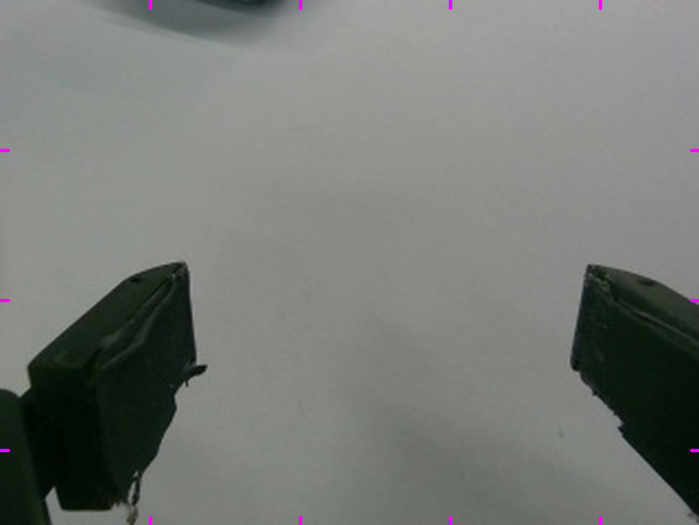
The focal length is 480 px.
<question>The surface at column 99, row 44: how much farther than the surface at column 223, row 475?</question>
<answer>approximately 12.3 cm</answer>
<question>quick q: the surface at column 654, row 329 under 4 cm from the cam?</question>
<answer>no</answer>
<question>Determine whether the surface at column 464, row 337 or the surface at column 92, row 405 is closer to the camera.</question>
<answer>the surface at column 92, row 405</answer>
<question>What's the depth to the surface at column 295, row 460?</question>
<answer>approximately 13.7 cm</answer>
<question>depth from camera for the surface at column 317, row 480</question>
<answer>approximately 13.4 cm</answer>
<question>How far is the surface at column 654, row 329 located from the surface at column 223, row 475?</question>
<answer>approximately 11.4 cm</answer>
